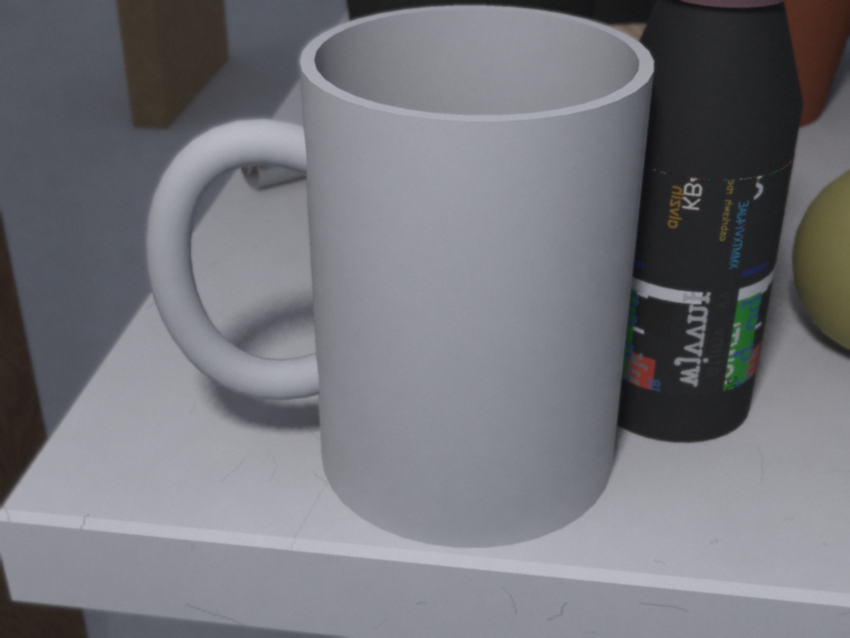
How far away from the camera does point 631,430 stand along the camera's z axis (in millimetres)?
305

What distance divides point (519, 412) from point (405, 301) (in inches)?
1.40

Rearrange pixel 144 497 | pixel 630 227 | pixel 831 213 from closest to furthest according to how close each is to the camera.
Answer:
pixel 630 227 → pixel 144 497 → pixel 831 213

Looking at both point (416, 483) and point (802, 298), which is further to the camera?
point (802, 298)

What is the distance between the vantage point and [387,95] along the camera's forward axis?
0.279 metres

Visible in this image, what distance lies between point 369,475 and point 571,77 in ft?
0.339

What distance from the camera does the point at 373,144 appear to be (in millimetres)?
224

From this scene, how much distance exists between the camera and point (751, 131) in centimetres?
25.8

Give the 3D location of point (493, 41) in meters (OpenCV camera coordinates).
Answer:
(0.016, -0.066, 0.278)

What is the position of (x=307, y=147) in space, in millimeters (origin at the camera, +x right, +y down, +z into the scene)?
(-25, -36, 245)

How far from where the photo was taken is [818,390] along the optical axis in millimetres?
322

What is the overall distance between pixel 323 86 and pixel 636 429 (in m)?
0.129

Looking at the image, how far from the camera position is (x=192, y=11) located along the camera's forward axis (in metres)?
2.774

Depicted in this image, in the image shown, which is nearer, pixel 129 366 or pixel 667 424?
pixel 667 424

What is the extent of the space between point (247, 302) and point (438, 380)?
132 millimetres

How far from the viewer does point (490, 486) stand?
10.18 inches

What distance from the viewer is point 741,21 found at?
252 millimetres
